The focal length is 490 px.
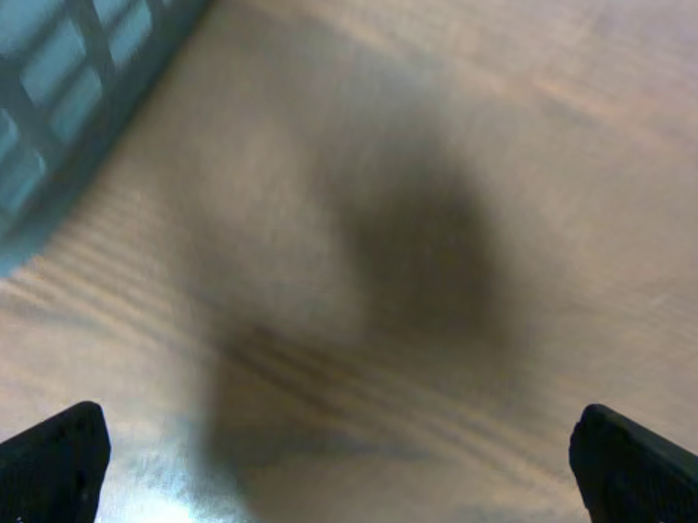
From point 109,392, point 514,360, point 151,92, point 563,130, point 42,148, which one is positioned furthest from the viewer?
point 563,130

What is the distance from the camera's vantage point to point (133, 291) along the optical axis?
0.663ft

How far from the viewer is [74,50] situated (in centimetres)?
15.6

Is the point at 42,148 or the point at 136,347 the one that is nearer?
the point at 42,148

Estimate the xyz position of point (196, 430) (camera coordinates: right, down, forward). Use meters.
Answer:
(-0.059, 0.065, 0.188)

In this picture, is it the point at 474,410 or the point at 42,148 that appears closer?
the point at 42,148

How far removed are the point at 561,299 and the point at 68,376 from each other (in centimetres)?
21.2

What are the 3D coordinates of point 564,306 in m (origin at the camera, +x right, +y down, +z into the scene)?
(0.097, 0.020, 0.223)

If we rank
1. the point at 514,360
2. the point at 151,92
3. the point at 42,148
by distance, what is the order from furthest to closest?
the point at 151,92
the point at 514,360
the point at 42,148

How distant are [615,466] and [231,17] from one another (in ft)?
0.847

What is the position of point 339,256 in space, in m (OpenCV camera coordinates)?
(-0.004, -0.002, 0.218)

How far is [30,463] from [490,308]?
18.2 cm

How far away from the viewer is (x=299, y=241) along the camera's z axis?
0.715ft

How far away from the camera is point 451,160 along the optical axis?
24.1 cm

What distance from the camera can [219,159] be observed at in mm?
226

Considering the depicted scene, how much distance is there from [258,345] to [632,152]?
0.697ft

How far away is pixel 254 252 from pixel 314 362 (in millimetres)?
54

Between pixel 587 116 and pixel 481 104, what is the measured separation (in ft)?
0.189

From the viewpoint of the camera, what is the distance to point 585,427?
0.303 ft

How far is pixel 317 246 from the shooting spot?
21.8cm

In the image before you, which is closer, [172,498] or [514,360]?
[172,498]

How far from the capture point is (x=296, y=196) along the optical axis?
0.225m

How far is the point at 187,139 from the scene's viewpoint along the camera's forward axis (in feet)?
0.747
